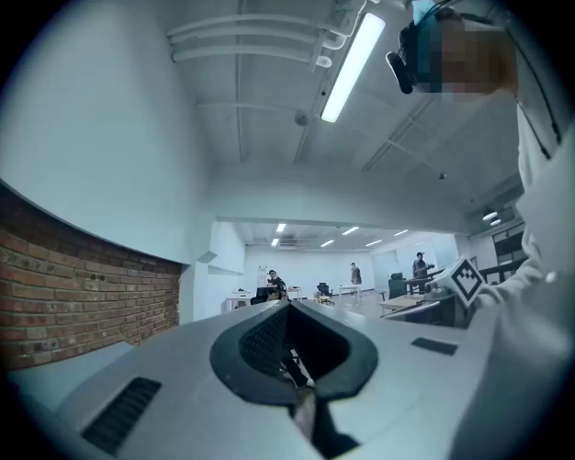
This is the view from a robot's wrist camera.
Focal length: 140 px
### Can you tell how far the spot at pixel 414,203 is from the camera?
About 291.4 centimetres.

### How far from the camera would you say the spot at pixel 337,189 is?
About 246.7 centimetres.

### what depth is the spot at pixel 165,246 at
About 101.6 centimetres.

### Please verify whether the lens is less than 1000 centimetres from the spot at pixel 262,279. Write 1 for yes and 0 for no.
1

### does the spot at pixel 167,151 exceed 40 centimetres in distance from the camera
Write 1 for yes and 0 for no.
1

